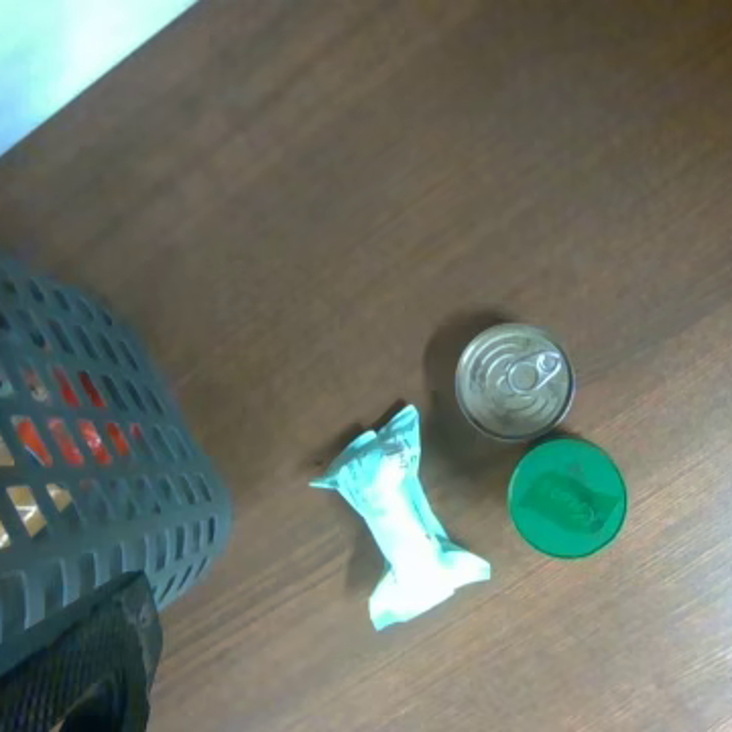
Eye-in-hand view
In photo terms, if a rope tied to the green-lidded jar is pulled rightwards, does the green-lidded jar move toward the centre or away from the centre?
=> Away from the centre
If the green-lidded jar were nudged slightly to the left from the camera's view, would the green-lidded jar and the teal packet @ (405, 523) end up further apart or closer together?
=> Closer together
